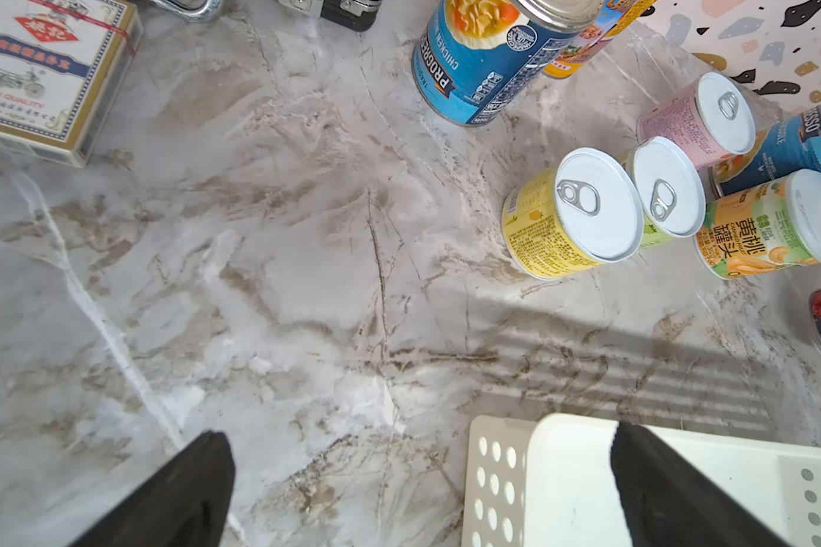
The lateral correction needed for the yellow can at (573, 215) is to the right.
The yellow can at (573, 215) appears at a camera distance of 25.2cm.
The side-to-side move that centers the gripper on the navy can at (522, 0) is 5.3cm to the right.
Aligning the fingers with the navy can at (522, 0), as seen in the wrist camera, takes a vertical move of 9.1cm up.
